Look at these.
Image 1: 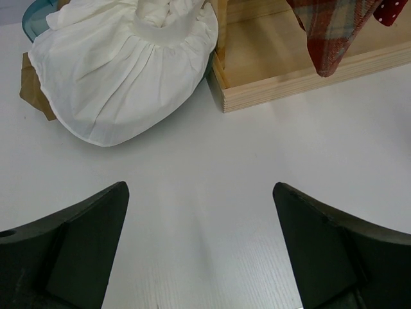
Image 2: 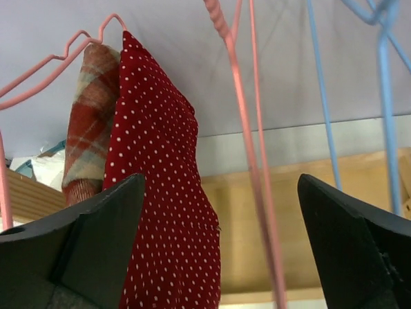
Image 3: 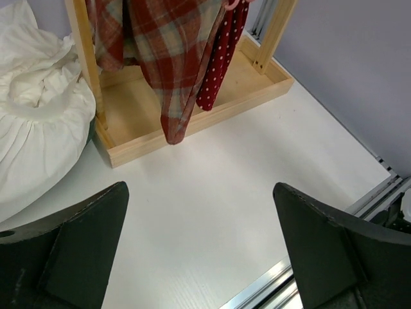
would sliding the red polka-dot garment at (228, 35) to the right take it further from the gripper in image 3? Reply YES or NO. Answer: YES
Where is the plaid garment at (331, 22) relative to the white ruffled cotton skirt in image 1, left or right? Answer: right
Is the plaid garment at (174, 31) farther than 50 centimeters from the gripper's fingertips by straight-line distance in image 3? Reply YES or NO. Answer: NO
